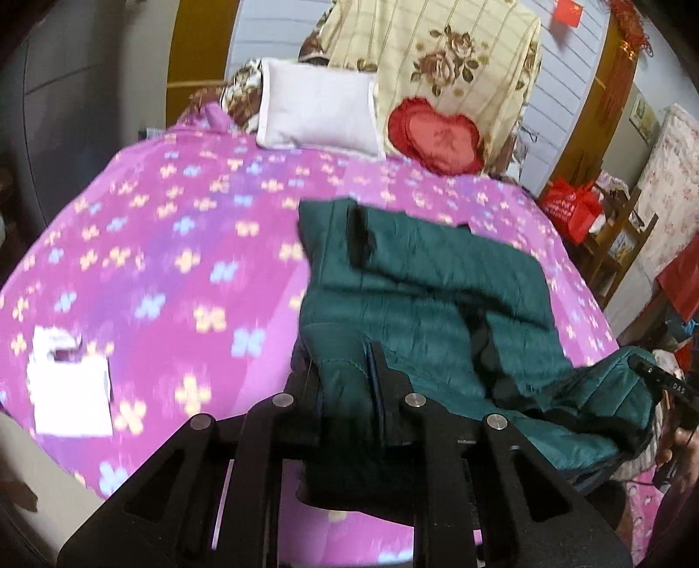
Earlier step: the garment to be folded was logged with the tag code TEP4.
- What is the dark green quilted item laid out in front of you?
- A padded jacket
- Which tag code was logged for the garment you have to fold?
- TEP4
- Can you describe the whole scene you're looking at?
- I'm looking at a bedroom with a large bed dressed in a bright floral cover. A piece of clothing is spread out near my gripper, with cushions at the far end of the bed. Off to the right there's a wooden chair with a red bag and other things around it.
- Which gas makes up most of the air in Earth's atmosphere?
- Nitrogen
- Find the depth of the spot at pixel (234, 88). I need it in inches.
- 28.6 inches
- Need depth of the spot at pixel (485, 198) from the camera. I need it in inches.
- 33.6 inches
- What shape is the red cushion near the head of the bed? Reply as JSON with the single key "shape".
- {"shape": "heart"}
- The spot at pixel (244, 72) or the spot at pixel (165, 251): which one is nearer the camera?
- The spot at pixel (165, 251)
- Depth to the pink flowered bedspread located at (166, 245), please. I need it in inches.
- 13.2 inches
